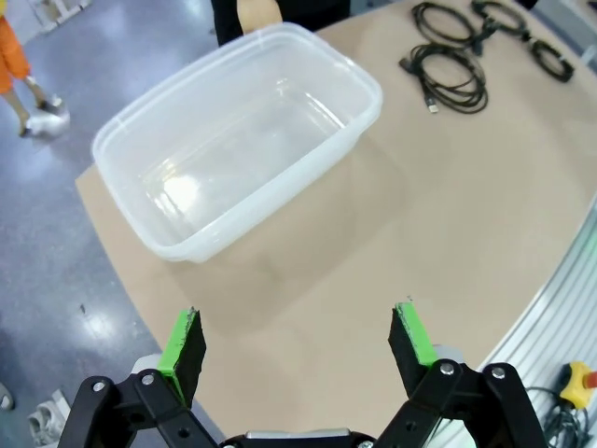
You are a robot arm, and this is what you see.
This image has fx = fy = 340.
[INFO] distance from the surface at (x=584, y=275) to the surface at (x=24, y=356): 2.169 meters.
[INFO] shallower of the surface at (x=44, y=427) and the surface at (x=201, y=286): The surface at (x=201, y=286).
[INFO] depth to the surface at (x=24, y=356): 1.191 meters.
